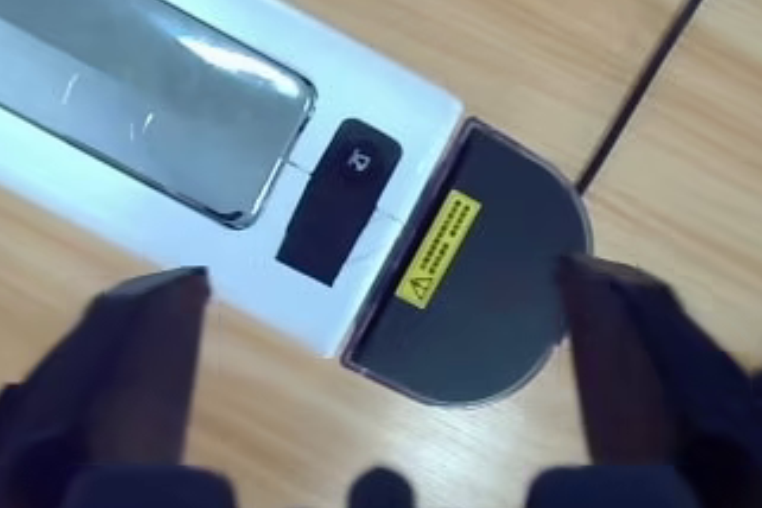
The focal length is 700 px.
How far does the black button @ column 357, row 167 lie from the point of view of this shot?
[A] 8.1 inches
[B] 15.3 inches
[A]
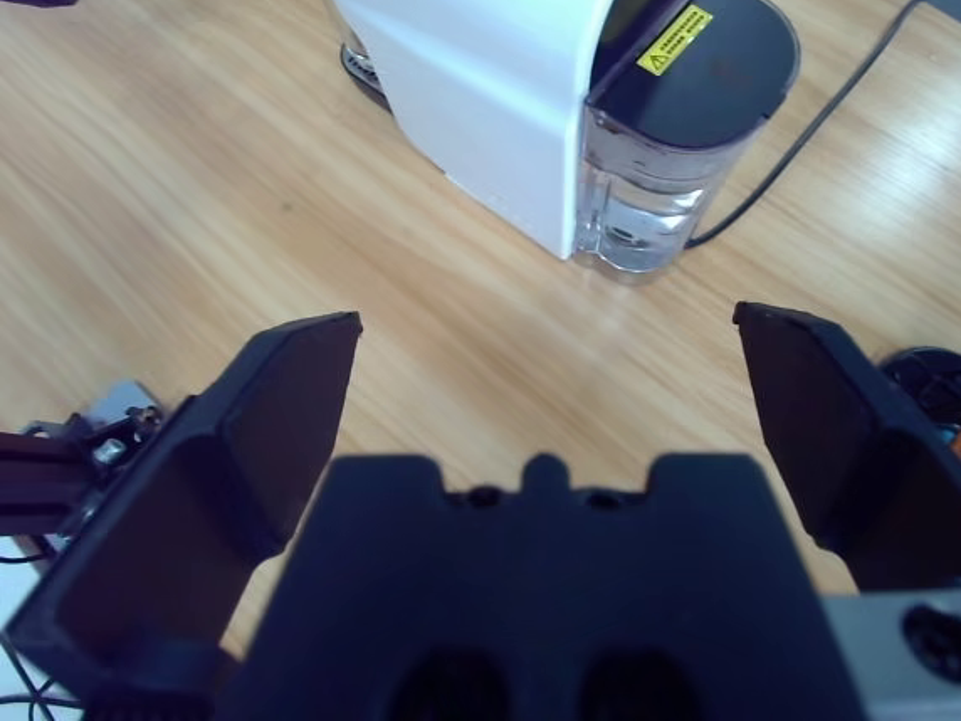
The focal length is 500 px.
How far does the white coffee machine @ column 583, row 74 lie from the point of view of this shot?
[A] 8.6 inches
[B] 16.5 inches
[A]
